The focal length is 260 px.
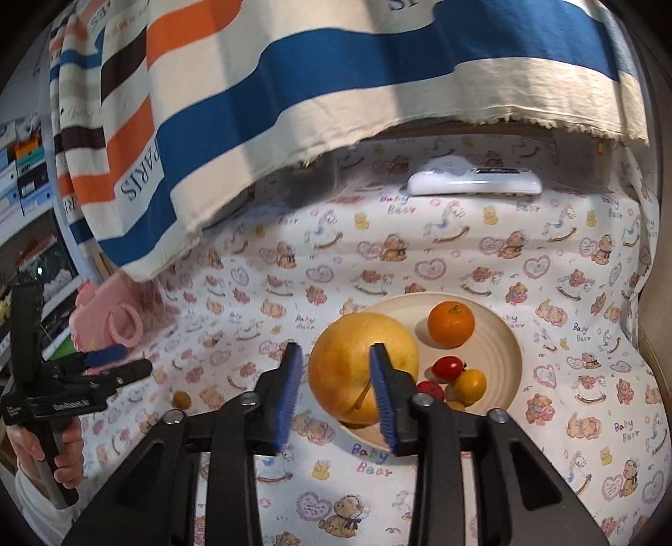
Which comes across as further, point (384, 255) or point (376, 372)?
point (384, 255)

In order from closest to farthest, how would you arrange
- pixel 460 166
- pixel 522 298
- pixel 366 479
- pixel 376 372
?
pixel 376 372 → pixel 366 479 → pixel 522 298 → pixel 460 166

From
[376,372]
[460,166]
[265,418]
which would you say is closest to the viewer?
[265,418]

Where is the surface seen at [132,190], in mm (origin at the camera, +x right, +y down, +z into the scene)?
(-327, -150, 299)

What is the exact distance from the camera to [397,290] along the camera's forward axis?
31.1cm

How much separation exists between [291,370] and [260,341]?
0.841 feet

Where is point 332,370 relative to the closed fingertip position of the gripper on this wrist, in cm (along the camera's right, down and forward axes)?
(-0.4, 2.2, 3.5)

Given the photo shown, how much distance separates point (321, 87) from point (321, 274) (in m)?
0.213

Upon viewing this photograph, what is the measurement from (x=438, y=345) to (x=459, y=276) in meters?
0.081

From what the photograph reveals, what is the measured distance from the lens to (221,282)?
1.282 ft

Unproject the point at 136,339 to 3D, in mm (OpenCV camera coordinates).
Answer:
(-419, 119, 413)

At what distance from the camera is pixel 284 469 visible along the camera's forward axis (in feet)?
0.573

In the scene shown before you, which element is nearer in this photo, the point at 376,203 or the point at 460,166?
the point at 376,203

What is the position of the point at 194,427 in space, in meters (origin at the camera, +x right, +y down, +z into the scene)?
(-0.045, 0.046, 0.064)

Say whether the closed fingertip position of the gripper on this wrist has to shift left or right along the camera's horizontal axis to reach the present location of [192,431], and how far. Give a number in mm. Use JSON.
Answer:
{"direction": "left", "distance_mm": 46}

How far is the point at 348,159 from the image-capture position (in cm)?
35.3

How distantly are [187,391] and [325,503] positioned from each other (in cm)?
22.7

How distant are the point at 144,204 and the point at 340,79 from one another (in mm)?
347

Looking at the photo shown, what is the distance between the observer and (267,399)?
3.14 inches

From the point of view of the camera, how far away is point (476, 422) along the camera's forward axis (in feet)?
0.218

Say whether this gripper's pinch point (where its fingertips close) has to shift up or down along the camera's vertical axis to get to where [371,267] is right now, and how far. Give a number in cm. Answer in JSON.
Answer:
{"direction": "up", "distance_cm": 5.4}

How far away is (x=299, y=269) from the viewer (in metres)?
0.320

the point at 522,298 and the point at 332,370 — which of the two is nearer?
the point at 332,370

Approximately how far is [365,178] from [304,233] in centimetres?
12.7

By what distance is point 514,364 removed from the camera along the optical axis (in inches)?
7.25

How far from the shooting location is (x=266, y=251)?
12.62 inches

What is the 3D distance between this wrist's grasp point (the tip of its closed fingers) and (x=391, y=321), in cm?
6.8
